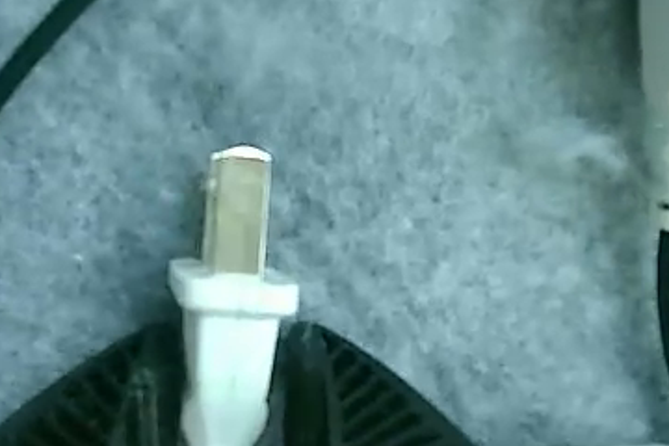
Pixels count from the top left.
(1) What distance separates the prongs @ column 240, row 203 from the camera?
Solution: roughly 11 centimeters
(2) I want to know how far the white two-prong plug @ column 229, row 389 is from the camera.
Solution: roughly 11 centimeters
